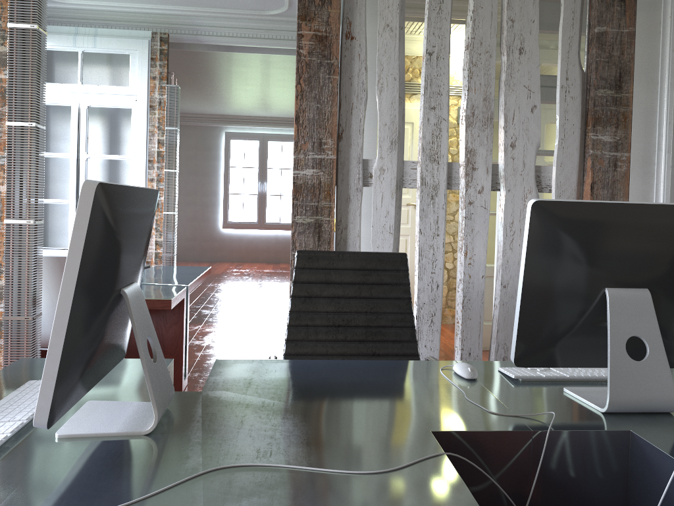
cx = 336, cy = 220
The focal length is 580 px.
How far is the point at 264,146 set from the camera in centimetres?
1195

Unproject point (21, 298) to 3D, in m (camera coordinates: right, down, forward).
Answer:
(-1.29, 0.32, 2.39)

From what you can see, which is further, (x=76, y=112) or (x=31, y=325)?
(x=76, y=112)

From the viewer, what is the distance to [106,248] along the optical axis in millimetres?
1027

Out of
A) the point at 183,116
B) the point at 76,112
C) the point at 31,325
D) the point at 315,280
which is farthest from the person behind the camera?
the point at 183,116

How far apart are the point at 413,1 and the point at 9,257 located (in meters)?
3.67

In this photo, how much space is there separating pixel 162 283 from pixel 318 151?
186 centimetres

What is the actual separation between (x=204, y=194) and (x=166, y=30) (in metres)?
6.49

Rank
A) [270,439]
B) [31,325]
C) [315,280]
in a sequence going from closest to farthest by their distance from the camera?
[270,439], [315,280], [31,325]

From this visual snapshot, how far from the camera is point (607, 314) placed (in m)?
1.40

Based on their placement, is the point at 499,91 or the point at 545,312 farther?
the point at 499,91

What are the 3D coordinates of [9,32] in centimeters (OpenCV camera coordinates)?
(-132, -76, 236)

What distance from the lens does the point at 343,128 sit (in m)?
2.46

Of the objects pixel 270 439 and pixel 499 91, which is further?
pixel 499 91

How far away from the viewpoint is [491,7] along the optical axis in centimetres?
251

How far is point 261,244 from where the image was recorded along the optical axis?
12123 mm

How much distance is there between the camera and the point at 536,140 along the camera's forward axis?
8.33ft

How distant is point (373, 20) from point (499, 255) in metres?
1.23

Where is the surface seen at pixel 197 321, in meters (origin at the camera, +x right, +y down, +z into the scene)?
(-1.40, 1.02, 5.88)

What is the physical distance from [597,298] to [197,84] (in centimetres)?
832

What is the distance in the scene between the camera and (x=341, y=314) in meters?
2.11

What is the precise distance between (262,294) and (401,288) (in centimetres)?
578

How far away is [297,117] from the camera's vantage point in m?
2.40
